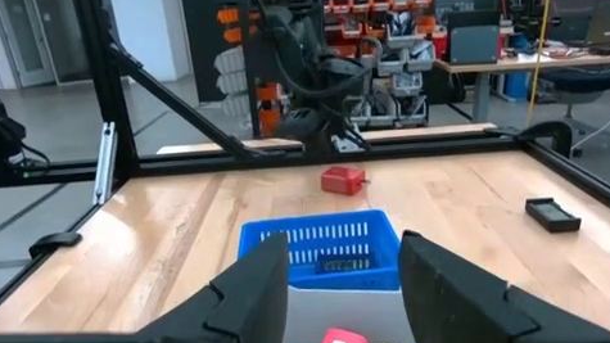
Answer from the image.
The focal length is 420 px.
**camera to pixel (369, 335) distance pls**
approximately 32.9 centimetres

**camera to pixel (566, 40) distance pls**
approximately 256.3 centimetres

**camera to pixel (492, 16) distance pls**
approximately 208.6 centimetres

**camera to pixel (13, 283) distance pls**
approximately 46.0 centimetres

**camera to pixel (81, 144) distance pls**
approximately 322.3 centimetres

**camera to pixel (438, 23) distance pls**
approximately 228.7 centimetres

